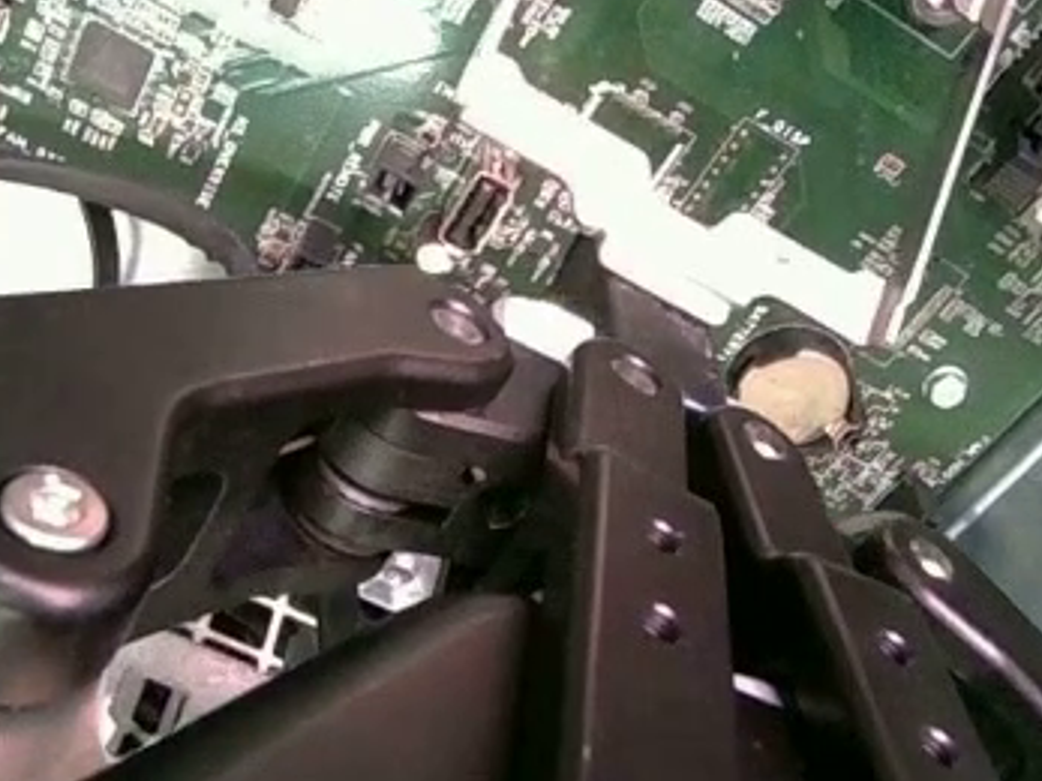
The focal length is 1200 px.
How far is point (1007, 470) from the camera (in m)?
0.212
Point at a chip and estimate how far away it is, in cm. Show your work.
Position in the image: (106, 61)
Endpoints: (75, 49), (145, 84)
Span in pixels = √((145 − 75)² + (84 − 49)²) = 78 px
Actual span ≈ 1.1 cm
Depth = focal length × actual span ÷ span in pixels = 1200 × 1.1 ÷ 78 = 16.9 cm
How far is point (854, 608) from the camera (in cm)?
9.6
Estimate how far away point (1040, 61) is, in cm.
17.3
